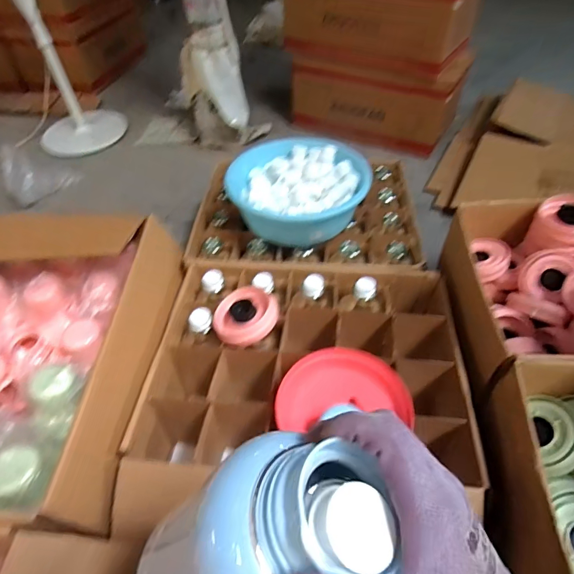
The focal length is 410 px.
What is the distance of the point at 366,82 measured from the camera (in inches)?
70.37

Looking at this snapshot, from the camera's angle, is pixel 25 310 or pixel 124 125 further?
pixel 124 125

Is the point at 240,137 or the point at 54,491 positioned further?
the point at 240,137

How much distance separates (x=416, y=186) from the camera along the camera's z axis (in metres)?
1.723

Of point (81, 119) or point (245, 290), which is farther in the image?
point (81, 119)

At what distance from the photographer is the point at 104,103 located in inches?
89.12

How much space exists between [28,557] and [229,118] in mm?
1664

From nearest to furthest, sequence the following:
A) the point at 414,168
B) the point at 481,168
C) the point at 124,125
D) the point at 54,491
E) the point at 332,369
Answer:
the point at 54,491, the point at 332,369, the point at 481,168, the point at 414,168, the point at 124,125

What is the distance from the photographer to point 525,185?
1.550 meters

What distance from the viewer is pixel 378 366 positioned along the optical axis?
744 millimetres

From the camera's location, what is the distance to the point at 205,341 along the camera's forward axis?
92.4cm

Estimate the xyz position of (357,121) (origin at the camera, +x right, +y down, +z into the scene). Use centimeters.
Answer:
(32.5, -76.7, 190.7)

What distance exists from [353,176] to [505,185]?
0.835m

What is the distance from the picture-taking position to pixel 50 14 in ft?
6.345

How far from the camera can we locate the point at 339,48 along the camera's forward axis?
172.3 centimetres

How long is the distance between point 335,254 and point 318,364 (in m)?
0.430

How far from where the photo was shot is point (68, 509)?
2.071 ft

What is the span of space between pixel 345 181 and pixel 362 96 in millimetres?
951

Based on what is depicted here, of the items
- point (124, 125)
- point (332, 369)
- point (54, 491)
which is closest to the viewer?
point (54, 491)

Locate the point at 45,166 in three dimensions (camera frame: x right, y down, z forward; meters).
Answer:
(-1.041, -0.519, 1.780)

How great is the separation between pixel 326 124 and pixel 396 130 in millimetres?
332

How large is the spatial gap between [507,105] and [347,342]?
1.490 m

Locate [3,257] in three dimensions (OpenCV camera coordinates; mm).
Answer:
(-707, -74, 1030)
